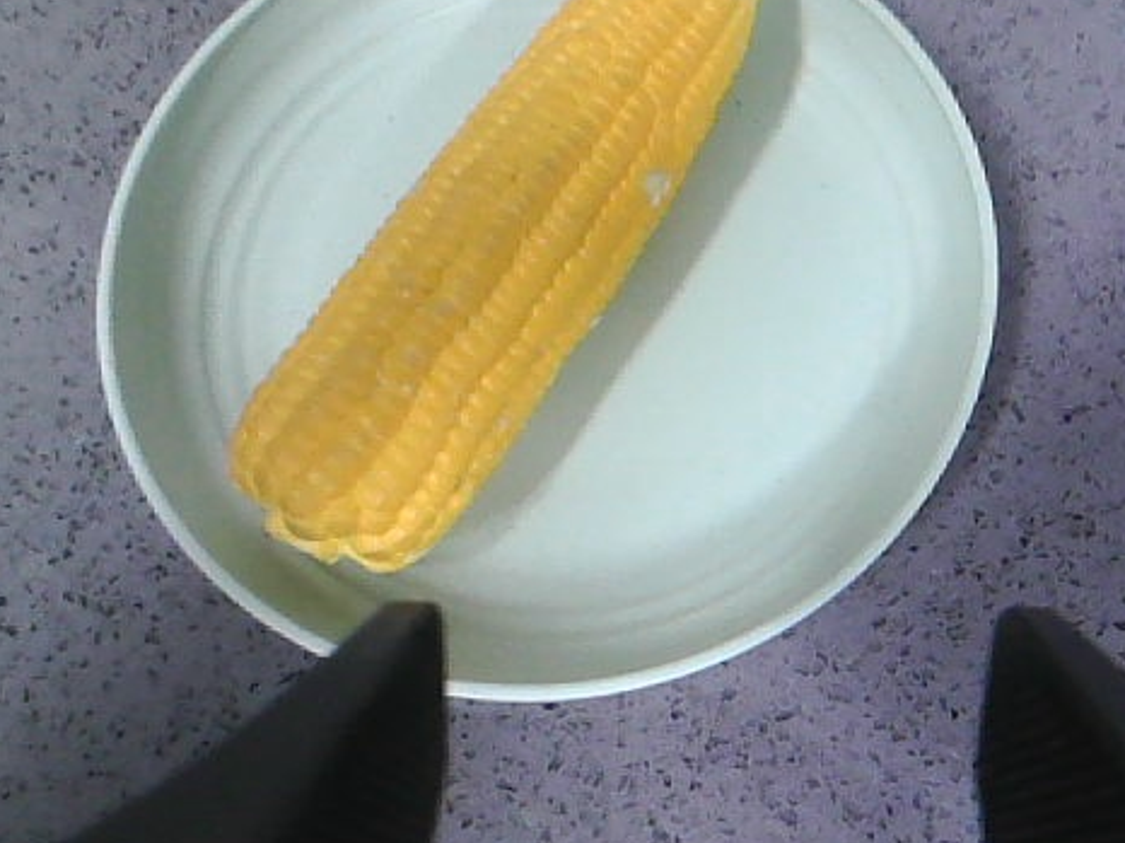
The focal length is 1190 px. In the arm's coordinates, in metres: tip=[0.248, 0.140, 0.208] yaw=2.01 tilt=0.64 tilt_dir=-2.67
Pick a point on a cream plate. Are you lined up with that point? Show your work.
Cream plate: at (759, 414)
Spot straight below the gripper: (722, 704)
Offset right in the picture ≈ 0.007 m
Offset up in the picture ≈ 0.064 m
Picture right, in the arm's axes = (cos(yaw), sin(yaw)) = (cos(2.01), sin(2.01)) = (-0.425, 0.905)
Picture up, in the arm's axes = (-sin(yaw), cos(yaw)) = (-0.905, -0.425)
Move = offset right · picture right + offset up · picture up = 0.007 · (-0.425, 0.905) + 0.064 · (-0.905, -0.425) = (-0.061, -0.021) m
Goal = tip + move = (0.248, 0.140) + (-0.061, -0.021) = (0.187, 0.119) m
Distance to move = √((-0.061)² + (-0.021)²) = 0.065 m
Lined up (within 0.02 m)? 0.065 ≥ 0.02, so no
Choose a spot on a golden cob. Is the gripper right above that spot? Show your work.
Golden cob: at (416, 378)
Spot straight below the gripper: (722, 704)
Offset right in the picture ≈ -0.060 m
Offset up in the picture ≈ 0.058 m
Picture right, in the arm's axes = (cos(yaw), sin(yaw)) = (cos(2.01), sin(2.01)) = (-0.425, 0.905)
Picture up, in the arm's axes = (-sin(yaw), cos(yaw)) = (-0.905, -0.425)
Move = offset right · picture right + offset up · picture up = -0.060 · (-0.425, 0.905) + 0.058 · (-0.905, -0.425) = (-0.027, -0.079) m
Goal = tip + move = (0.248, 0.140) + (-0.027, -0.079) = (0.221, 0.061) m
Distance to move = √((-0.027)² + (-0.079)²) = 0.083 m
Lined up (within 0.02 m)? 0.083 ≥ 0.02, so no
